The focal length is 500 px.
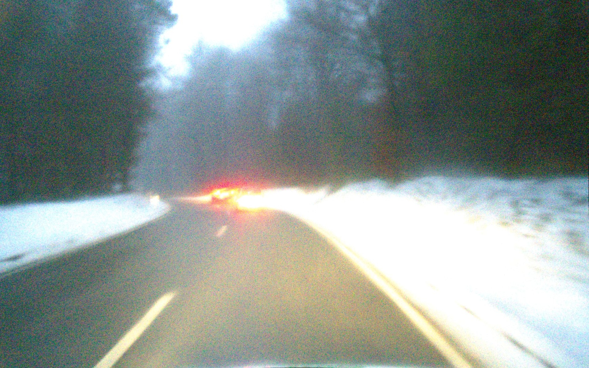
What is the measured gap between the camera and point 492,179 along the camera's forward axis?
13778 millimetres

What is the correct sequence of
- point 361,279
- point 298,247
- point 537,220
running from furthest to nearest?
point 298,247 → point 537,220 → point 361,279

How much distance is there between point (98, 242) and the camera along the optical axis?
13365mm

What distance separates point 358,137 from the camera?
35647mm

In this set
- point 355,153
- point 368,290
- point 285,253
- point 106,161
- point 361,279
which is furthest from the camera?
point 355,153

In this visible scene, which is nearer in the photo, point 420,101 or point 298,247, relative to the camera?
point 298,247

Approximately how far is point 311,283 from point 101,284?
10.3 feet

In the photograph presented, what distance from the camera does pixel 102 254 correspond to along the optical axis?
427 inches

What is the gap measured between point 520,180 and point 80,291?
404 inches

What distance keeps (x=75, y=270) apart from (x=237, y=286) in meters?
3.33

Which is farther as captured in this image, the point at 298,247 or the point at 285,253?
the point at 298,247

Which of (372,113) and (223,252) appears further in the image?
(372,113)

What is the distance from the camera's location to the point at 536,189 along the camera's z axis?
10645 millimetres

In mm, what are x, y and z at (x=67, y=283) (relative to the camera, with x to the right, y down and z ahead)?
(-3531, 1488, 7545)

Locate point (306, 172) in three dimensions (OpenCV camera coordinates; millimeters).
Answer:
(618, -780, 45689)

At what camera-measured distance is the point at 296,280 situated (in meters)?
7.75

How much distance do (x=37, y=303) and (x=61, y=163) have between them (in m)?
23.4

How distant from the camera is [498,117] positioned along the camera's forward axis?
15.6 m

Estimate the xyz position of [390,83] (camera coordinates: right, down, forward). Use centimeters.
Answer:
(425, -436, 2320)

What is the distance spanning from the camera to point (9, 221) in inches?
529

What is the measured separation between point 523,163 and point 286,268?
7.31m

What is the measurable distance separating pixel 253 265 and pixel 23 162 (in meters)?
16.7

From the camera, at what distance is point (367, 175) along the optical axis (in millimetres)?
29418
